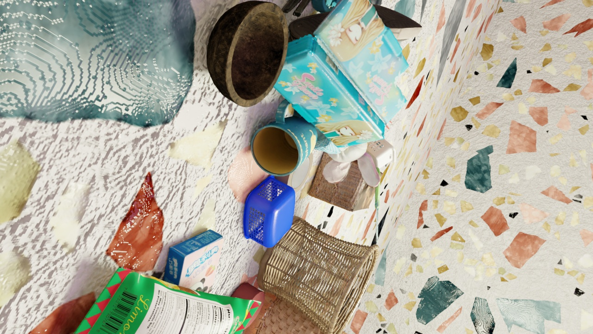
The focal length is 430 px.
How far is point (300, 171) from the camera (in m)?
0.805
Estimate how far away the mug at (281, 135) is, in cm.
68.4
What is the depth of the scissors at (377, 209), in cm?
94.4
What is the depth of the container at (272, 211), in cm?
77.2
